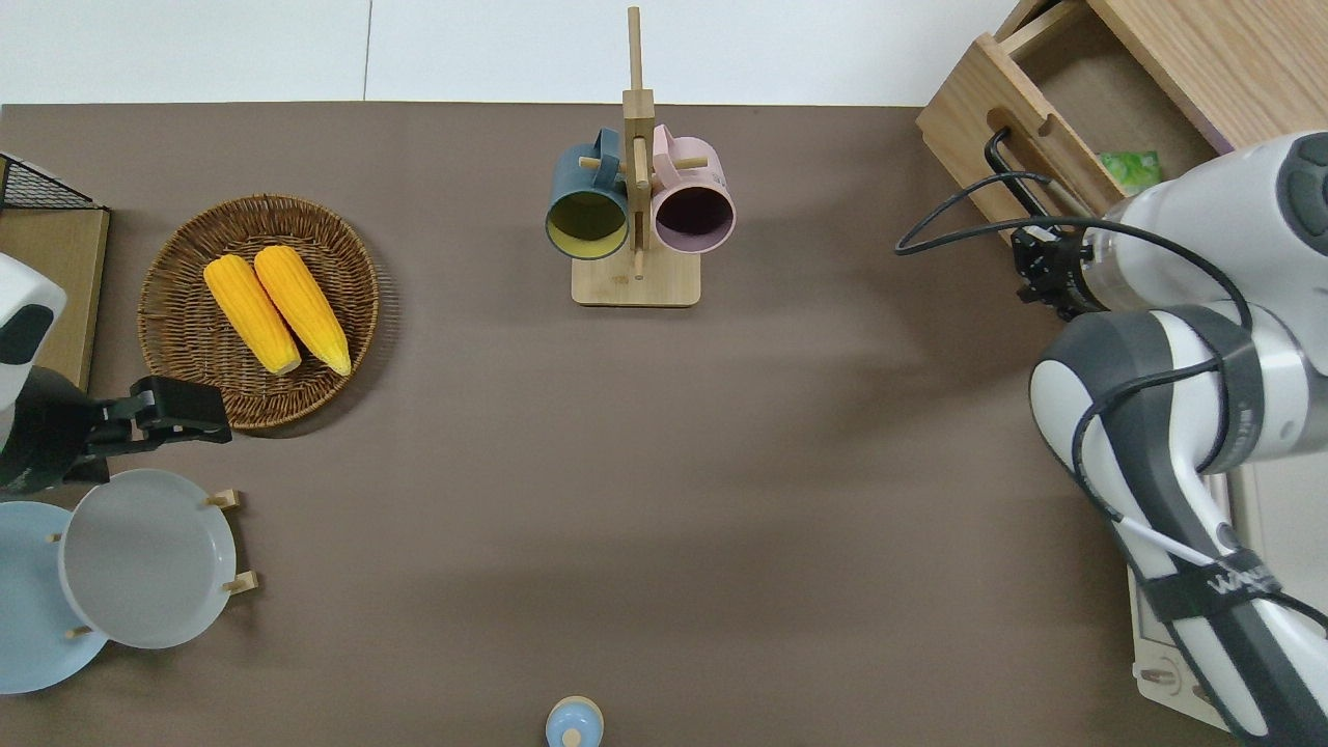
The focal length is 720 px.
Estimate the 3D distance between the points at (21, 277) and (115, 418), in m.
0.11
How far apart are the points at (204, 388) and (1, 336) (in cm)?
13.4
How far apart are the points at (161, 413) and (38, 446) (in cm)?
5.9
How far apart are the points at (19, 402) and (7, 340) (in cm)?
4.4
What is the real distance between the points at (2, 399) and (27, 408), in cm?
2.8
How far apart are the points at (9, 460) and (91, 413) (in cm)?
5.1
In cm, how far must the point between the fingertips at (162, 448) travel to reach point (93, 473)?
4.4
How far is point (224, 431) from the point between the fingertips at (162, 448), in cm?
5.6
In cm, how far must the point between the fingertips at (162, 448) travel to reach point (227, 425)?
5.7
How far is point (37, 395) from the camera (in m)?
0.38
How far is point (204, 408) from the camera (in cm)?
47.2
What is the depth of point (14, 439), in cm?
36.3
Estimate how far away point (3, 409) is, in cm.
34.7
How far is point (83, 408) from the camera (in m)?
0.41
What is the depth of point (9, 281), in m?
0.34
